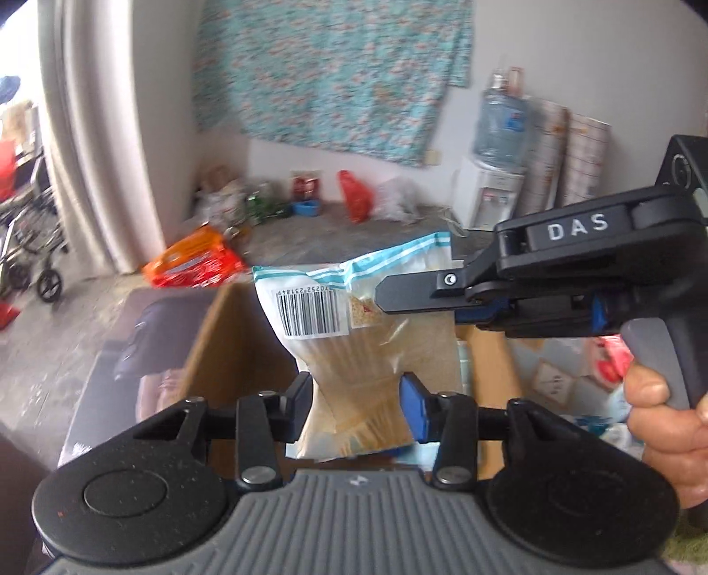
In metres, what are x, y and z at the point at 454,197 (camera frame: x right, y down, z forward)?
(0.550, -0.628, 1.845)

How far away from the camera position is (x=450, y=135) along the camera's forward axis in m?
1.649

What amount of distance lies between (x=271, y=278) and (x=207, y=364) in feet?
0.572

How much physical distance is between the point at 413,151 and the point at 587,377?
1585 millimetres

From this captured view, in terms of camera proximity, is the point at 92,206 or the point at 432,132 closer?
the point at 92,206

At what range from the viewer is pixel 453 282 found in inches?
5.18

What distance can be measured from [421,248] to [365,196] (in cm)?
167.3

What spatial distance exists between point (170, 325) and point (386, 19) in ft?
5.495

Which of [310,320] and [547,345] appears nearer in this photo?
[310,320]

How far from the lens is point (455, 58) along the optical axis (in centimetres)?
134.6

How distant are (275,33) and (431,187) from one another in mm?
1240

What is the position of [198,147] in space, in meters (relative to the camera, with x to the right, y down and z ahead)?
(-0.896, -0.864, 1.545)

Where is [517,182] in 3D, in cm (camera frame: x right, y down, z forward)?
(83.2, -65.1, 155.8)

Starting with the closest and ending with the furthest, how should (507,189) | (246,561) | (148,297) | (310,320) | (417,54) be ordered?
(246,561) < (310,320) < (148,297) < (417,54) < (507,189)

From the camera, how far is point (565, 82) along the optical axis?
134.2cm

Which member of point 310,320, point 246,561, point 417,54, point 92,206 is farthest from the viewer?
point 417,54

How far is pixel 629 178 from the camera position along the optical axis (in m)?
1.718

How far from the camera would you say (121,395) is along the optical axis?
40.2 centimetres

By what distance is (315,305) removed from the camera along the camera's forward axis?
151 millimetres

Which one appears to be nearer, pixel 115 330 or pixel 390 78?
pixel 115 330

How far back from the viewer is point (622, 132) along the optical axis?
59.01 inches

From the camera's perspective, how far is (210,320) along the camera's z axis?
0.995ft

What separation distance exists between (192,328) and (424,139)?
63.23 inches
